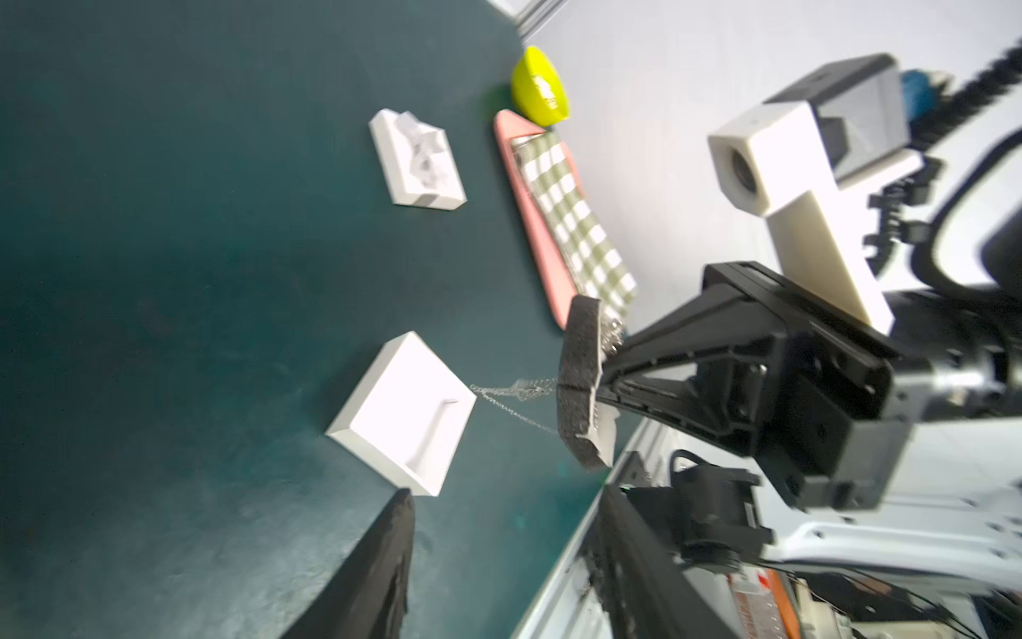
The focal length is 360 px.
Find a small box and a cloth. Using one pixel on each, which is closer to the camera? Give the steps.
Small box: pixel (402, 418), depth: about 24.2 cm
Cloth: pixel (601, 278), depth: about 58.8 cm
Depths: 24.2 < 58.8
Answer: small box
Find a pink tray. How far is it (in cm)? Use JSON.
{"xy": [512, 125], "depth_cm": 50.8}
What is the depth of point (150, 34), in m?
0.201
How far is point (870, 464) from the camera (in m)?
0.130
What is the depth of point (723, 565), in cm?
34.6
